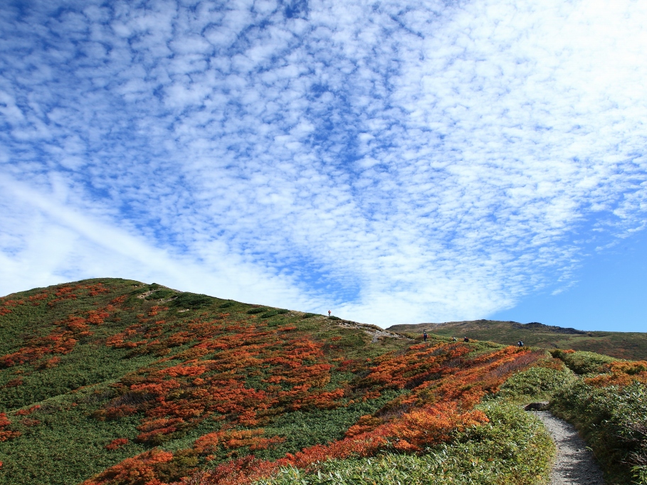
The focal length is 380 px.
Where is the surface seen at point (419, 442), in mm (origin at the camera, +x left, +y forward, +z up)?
(-3629, 14537, -7628)

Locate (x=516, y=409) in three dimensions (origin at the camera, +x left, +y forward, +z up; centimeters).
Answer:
(-900, 1799, -787)

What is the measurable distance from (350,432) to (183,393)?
18066mm

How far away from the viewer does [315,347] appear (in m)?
43.8

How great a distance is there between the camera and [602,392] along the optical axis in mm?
19235

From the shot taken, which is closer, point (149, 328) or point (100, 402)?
point (100, 402)

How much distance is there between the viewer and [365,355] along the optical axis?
4082cm

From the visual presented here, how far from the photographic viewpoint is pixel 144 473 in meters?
20.6

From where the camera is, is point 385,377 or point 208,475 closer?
point 208,475

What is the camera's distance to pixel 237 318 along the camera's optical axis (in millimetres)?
56415

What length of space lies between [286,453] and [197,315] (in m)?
40.4

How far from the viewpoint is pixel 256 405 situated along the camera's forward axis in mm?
30595

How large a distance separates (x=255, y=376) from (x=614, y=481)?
2974 cm

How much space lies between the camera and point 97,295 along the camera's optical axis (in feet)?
210

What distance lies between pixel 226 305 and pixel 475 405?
4783cm

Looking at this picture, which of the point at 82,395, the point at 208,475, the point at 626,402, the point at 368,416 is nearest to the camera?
the point at 626,402

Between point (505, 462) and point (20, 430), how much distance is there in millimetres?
34455

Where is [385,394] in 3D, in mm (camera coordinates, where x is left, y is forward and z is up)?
(-4821, 29983, -11962)

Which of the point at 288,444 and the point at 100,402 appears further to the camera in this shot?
the point at 100,402

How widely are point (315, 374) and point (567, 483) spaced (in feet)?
83.8

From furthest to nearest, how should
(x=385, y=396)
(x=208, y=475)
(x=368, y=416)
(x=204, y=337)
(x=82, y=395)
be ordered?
(x=204, y=337) → (x=82, y=395) → (x=385, y=396) → (x=368, y=416) → (x=208, y=475)

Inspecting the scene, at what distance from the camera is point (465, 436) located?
567 inches

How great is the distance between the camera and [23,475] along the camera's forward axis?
2278 centimetres
